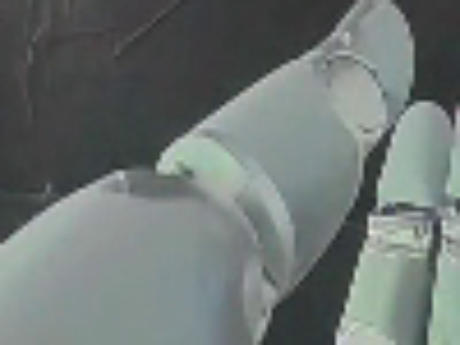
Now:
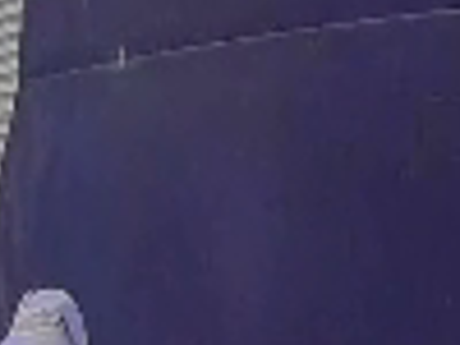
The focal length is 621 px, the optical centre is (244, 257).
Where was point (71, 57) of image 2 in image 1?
out of view
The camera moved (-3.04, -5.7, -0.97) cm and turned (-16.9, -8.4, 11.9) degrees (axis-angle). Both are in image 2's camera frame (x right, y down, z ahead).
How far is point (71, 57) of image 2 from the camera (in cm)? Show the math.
Match in image 1: out of view, so can't triangulate
Estimated depth ≈ 103.7 cm
